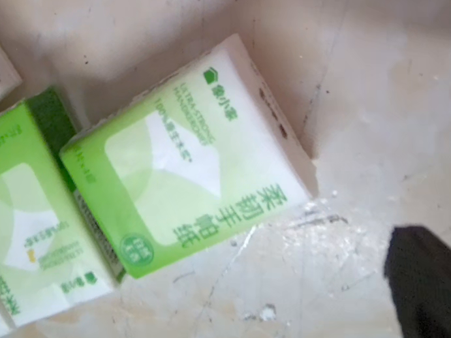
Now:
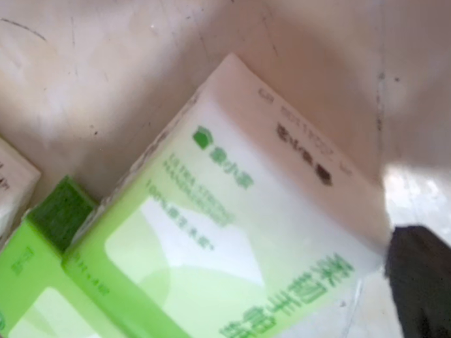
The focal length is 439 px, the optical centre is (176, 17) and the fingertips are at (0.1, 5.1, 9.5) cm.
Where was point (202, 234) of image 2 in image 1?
[186, 148]
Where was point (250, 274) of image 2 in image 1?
[212, 187]
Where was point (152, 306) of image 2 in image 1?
[126, 199]
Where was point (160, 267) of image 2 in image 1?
[145, 168]
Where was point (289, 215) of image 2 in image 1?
[255, 149]
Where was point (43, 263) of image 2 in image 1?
[27, 142]
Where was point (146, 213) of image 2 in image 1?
[148, 123]
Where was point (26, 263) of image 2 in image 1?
[9, 138]
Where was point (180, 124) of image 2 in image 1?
[194, 65]
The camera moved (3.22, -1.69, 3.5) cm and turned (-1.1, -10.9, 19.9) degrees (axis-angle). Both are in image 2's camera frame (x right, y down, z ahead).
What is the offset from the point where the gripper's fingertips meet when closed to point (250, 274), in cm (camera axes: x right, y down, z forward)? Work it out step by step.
Match in image 1: (212, 187)
Lens distortion: small
Without the rotation = (212, 187) rotated by (1.1, 10.9, -19.9) degrees = (354, 147)
Disparity in y = 147 - 274 = -127 px
Pixels from centre = 147 - 17 = 130 px
Depth = (focal length × move down - pixels from centre × move ahead) / disparity = (439 × (-1.69) - 130 × 3.5) / (-127) = (-741.91 - 455) / (-127) = -1196.91 / (-127) = 9.4 cm
Right of the camera ≈ 1.6 cm
Down from the camera ≈ 5.2 cm
Offset = (right, down, depth) - fingertips = (1.6, 5.2, 9.4) - (0.1, 5.1, 9.5) = (1.5, 0.1, -0.1) cm
Between the fingers? yes
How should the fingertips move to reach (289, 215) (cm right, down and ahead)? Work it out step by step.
Match in image 1: (255, 149)
Lens distortion: small
Without the rotation = (255, 149) rotated by (1.1, 10.9, -19.9) degrees = (385, 96)
Disparity in y = 96 - 215 = -119 px
Pixels from centre = 96 - 17 = 79 px
Depth = (focal length × move down - pixels from centre × move ahead) / disparity = (439 × (-1.69) - 79 × 3.5) / (-119) = (-741.91 - 276.5) / (-119) = -1018.41 / (-119) = 8.6 cm
Right of the camera ≈ 2.2 cm
Down from the camera ≈ 3.6 cm
Offset = (right, down, depth) - fingertips = (2.2, 3.6, 8.6) - (0.1, 5.1, 9.5) = (2.1, -1.5, -0.9) cm
Between the fingers? maybe
